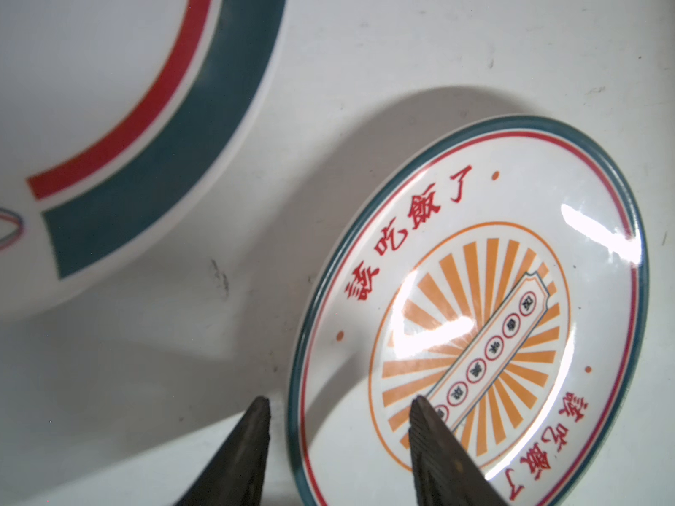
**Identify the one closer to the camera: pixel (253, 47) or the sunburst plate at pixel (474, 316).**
pixel (253, 47)

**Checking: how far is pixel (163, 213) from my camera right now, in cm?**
about 7.1 cm

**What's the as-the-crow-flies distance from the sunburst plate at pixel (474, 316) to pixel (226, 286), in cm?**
about 10.2 cm

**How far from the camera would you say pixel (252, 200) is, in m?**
about 0.089 m

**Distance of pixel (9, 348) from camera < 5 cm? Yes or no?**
no

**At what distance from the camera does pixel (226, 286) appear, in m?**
about 0.092 m

